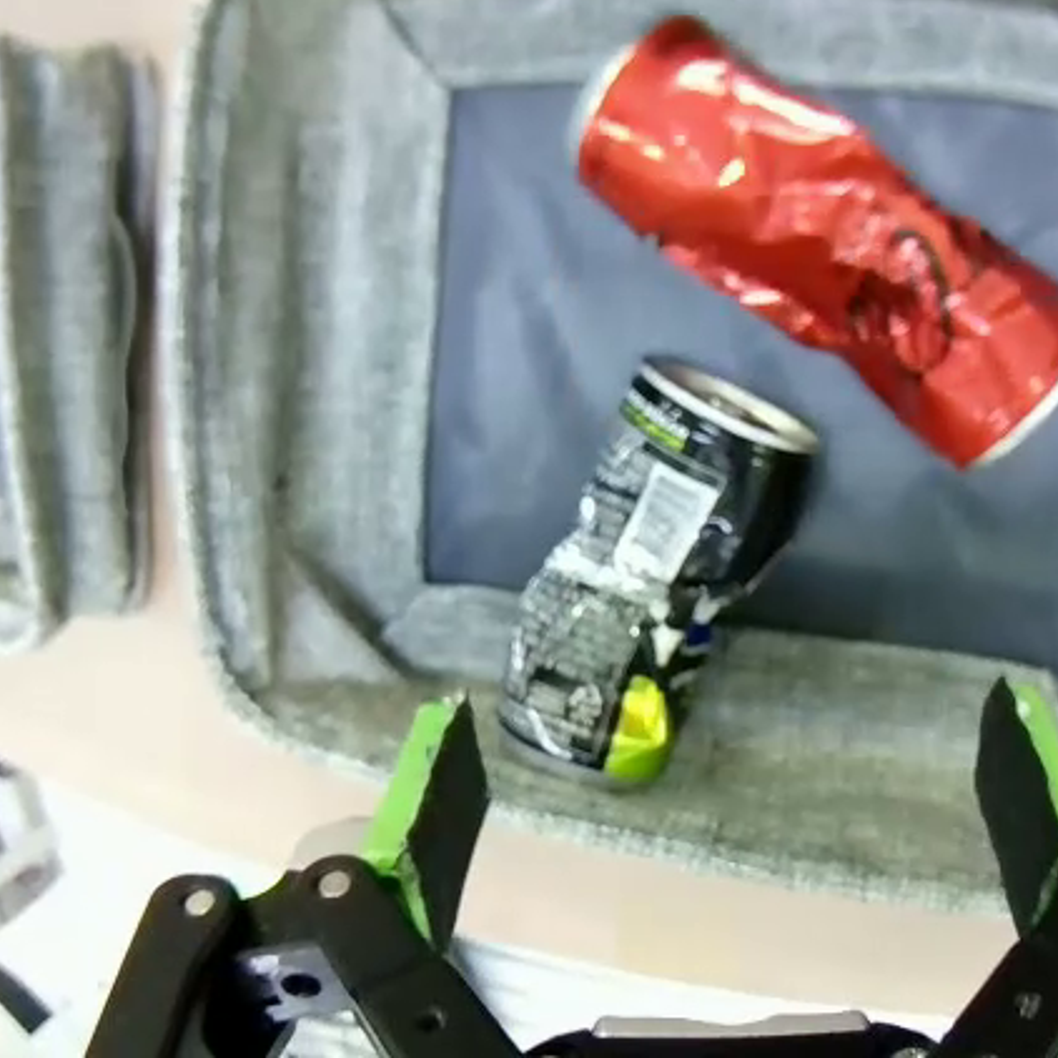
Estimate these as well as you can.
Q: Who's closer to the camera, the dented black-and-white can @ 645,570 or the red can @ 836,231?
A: Comparing the dented black-and-white can @ 645,570 with the red can @ 836,231, the nearer to the camera is the red can.
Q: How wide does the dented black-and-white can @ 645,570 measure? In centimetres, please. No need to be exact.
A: The dented black-and-white can @ 645,570 is approximately 4cm in width.
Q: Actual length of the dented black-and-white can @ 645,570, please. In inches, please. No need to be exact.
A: The estimate for the length of the dented black-and-white can @ 645,570 is 4in.
